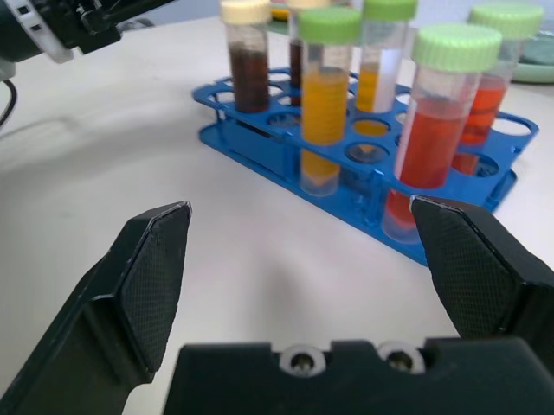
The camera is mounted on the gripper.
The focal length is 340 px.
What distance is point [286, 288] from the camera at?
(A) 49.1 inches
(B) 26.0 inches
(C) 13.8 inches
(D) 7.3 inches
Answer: D
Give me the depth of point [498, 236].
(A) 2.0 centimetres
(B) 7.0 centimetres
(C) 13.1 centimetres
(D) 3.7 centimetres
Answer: B
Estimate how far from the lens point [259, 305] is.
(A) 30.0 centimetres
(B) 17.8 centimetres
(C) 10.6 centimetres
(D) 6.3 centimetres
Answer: B
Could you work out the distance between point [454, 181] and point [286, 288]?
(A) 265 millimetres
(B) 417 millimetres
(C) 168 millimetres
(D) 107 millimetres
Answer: D
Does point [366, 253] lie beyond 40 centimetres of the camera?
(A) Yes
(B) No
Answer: B
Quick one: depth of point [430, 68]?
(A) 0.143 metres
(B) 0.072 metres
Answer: A
